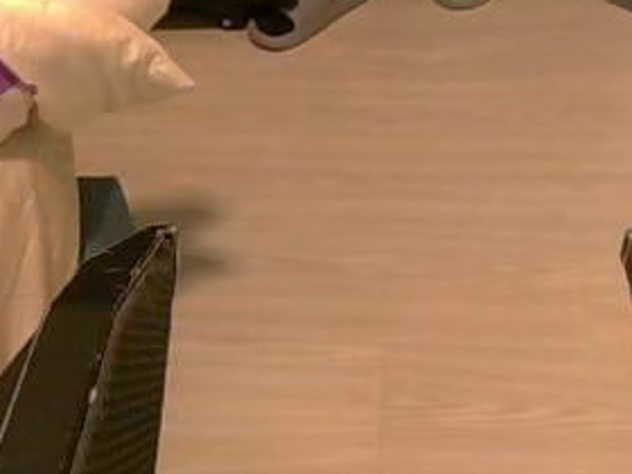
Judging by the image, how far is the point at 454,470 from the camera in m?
0.954

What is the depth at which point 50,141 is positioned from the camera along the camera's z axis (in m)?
0.829

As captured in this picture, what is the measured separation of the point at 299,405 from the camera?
3.349 ft

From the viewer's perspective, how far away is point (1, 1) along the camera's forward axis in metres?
0.704

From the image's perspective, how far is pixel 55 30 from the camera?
0.721 meters

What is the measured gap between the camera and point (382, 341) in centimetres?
106.3

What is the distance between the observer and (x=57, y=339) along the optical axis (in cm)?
9.0
